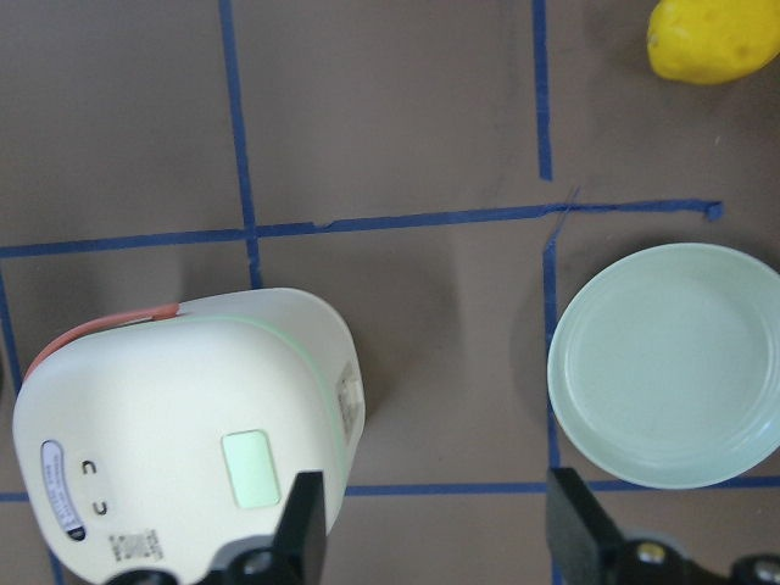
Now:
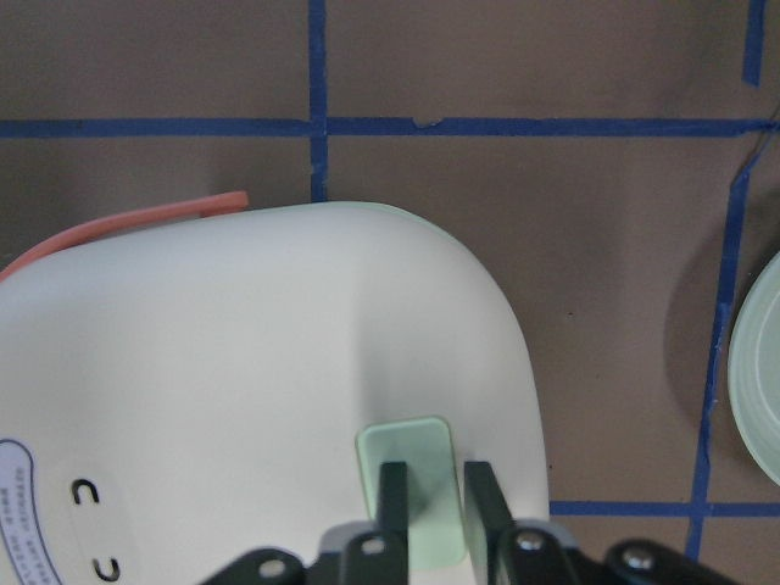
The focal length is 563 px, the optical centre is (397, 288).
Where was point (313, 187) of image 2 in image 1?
[251, 273]
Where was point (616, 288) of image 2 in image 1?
[469, 328]
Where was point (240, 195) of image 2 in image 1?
[175, 306]
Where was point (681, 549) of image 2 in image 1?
[545, 516]
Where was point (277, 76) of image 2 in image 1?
[220, 202]
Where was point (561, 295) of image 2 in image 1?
[430, 336]
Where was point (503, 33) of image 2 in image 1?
[368, 160]
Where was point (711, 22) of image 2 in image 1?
[511, 139]
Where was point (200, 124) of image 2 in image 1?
[173, 238]
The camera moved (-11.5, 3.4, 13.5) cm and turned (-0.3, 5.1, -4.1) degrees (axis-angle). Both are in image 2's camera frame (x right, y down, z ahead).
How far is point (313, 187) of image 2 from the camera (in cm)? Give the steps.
In image 1: (251, 273)
Lens distortion: small
With the camera's turn undone = (251, 273) rotated by (0.3, -5.1, 4.1) degrees = (198, 257)
Shift in x = 198 - 313 = -115 px
Pixels from centre = 198 - 397 = -199 px
Depth = (focal length * move right - pixels from centre * move ahead) / shift = (563 * (-11.5) - (-199) * 13.5) / (-115) = (-6474.5 - (-2686.5)) / (-115) = -3788 / (-115) = 32.9 cm
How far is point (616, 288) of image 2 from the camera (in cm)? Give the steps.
In image 1: (469, 328)
Lens distortion: small
With the camera's turn undone = (469, 328) rotated by (0.3, -5.1, 4.1) degrees = (416, 328)
Shift in x = 416 - 616 = -200 px
Pixels from centre = 416 - 397 = 19 px
Depth = (focal length * move right - pixels from centre * move ahead) / shift = (563 * (-11.5) - 19 * 13.5) / (-200) = (-6474.5 - 256.5) / (-200) = -6731 / (-200) = 33.7 cm
